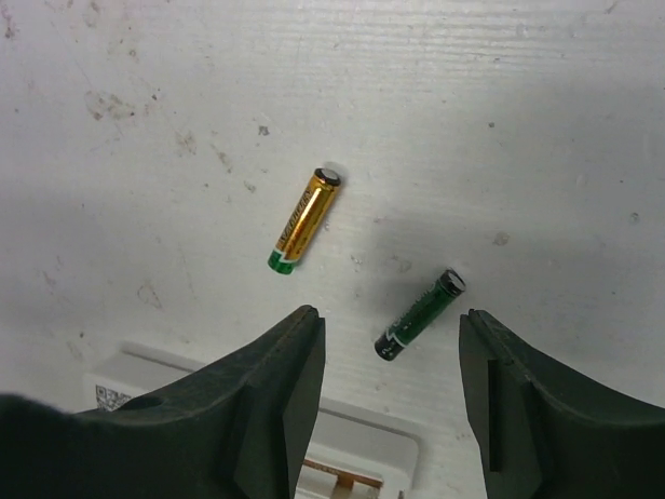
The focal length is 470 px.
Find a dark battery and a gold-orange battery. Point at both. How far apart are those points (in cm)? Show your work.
Dark battery: at (449, 286), depth: about 16.6 cm
Gold-orange battery: at (322, 188), depth: about 16.4 cm
Gap in the image plane: about 5.6 cm
Depth gap = 16.6 - 16.4 = 0.2 cm
Straight-line distance = sqrt(gap in the image plane^2 + depth gap^2) = sqrt(5.6^2 + 0.2^2) = 5.6 cm
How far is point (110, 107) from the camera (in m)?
0.181
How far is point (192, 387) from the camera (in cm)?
8.3
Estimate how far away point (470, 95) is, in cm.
15.2
